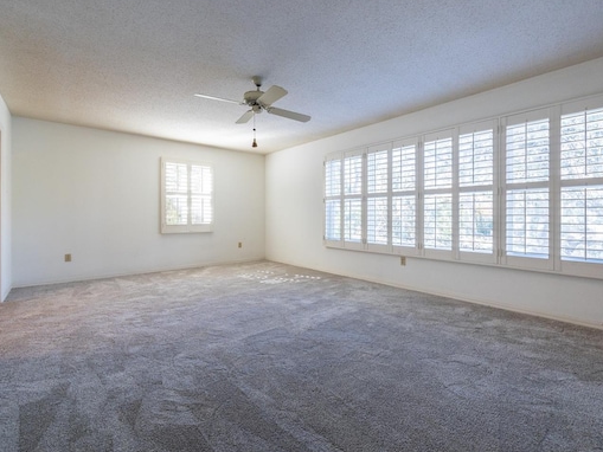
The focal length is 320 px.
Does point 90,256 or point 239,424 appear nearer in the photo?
point 239,424

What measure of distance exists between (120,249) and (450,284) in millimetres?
5391

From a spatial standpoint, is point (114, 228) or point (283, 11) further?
point (114, 228)

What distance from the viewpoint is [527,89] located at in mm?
3458

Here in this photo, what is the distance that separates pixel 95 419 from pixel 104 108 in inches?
158

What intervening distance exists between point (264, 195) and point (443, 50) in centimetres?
526

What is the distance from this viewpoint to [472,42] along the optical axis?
2.69m

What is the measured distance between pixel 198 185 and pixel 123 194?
1.37 meters

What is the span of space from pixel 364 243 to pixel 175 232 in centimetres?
362

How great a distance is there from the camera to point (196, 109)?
14.2 ft

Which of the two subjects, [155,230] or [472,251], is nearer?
[472,251]

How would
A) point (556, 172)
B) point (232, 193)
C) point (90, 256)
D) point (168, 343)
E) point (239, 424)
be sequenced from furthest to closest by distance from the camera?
point (232, 193)
point (90, 256)
point (556, 172)
point (168, 343)
point (239, 424)

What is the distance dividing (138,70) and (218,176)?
3.61 meters

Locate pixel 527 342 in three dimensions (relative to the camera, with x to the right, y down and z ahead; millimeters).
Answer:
(1960, 1008, 2737)

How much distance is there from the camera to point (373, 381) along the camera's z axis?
6.97ft

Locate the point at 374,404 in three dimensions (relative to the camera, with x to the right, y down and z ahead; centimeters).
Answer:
(43, 105, 187)

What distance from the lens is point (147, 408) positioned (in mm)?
1810

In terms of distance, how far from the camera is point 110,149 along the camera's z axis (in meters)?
5.47

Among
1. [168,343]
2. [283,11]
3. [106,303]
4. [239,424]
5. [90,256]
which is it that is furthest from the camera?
[90,256]

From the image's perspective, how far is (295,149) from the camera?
6.66m

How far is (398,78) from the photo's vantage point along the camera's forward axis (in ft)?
11.2

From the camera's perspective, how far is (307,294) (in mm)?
4382

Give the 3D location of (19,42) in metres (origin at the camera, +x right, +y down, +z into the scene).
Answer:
(-2.41, -1.58, 2.70)
